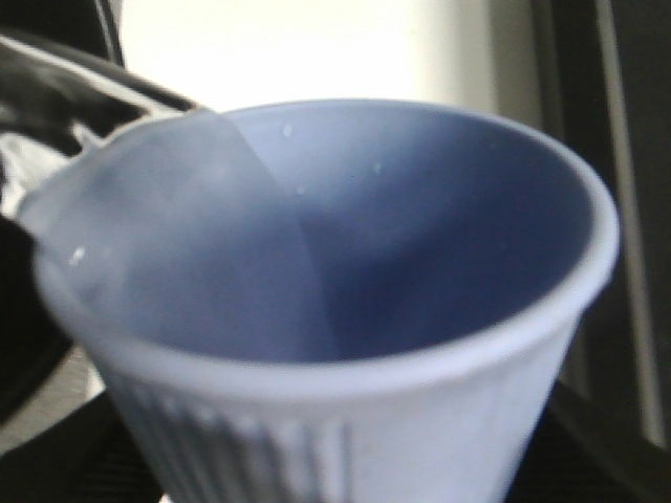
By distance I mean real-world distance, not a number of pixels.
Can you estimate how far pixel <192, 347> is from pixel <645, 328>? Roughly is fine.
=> 0.24 meters
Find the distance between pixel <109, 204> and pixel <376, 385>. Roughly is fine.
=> 0.07 meters
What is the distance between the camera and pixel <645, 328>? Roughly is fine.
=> 0.26 meters
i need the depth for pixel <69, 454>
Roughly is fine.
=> 0.07 meters
